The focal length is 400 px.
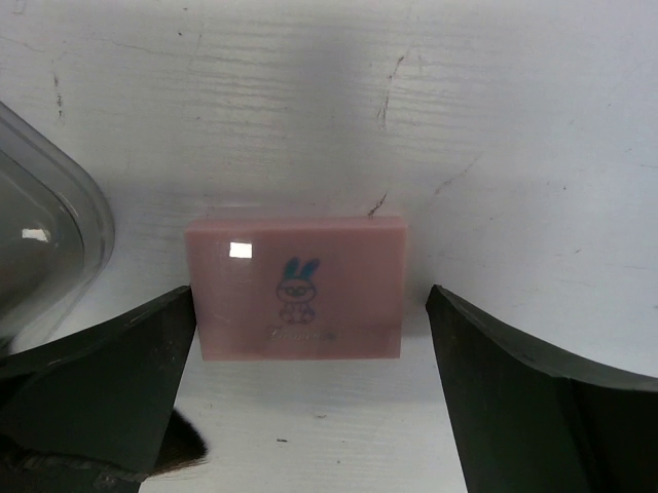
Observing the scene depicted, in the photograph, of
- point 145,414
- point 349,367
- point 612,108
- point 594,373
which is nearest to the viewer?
point 594,373

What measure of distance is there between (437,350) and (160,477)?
0.463ft

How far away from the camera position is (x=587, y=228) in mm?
142

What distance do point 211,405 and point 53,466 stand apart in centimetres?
9.7

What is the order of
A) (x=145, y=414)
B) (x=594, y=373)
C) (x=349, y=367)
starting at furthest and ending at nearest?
(x=349, y=367), (x=145, y=414), (x=594, y=373)

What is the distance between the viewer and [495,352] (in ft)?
0.294

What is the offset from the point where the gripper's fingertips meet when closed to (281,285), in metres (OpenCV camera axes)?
(-0.010, -0.006, -0.013)

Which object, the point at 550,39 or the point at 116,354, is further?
the point at 550,39

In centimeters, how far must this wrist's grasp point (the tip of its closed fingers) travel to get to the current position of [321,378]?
3.7

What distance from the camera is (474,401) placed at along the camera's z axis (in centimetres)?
10.2

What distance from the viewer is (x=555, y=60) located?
122mm

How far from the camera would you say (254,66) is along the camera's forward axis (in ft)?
0.397

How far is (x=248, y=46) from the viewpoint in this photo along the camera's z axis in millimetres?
119

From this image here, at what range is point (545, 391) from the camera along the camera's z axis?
2.71 inches

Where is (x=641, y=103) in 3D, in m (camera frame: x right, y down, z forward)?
(0.099, -0.048, 0.127)

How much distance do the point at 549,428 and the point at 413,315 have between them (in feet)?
0.283

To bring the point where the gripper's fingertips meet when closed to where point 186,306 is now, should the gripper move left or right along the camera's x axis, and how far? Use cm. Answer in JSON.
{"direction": "left", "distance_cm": 4.2}

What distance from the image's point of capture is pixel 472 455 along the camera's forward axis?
10.3 cm

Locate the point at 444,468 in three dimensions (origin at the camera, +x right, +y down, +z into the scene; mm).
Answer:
(53, 99, 183)

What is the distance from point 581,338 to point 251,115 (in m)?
0.150

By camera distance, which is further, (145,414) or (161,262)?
(161,262)

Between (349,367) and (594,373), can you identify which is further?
(349,367)

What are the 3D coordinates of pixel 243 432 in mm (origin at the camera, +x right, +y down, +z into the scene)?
(-37, 78, 173)

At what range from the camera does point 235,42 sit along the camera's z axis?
11.8 centimetres

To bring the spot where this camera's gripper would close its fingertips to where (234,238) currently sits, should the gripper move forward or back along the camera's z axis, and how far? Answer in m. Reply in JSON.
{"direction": "back", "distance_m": 0.018}

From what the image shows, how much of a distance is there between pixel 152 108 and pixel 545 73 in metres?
0.122

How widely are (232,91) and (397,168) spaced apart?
5.7 cm
